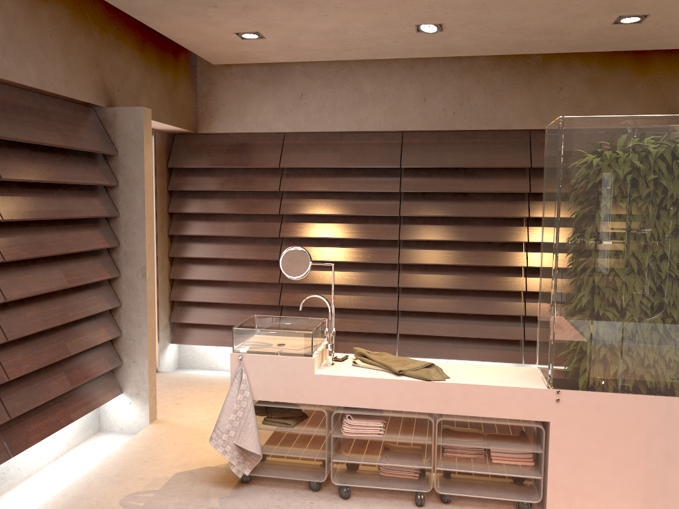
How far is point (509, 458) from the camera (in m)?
2.848
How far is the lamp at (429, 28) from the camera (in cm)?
359.8
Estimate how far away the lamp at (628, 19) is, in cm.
339.1
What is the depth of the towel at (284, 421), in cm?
301.7
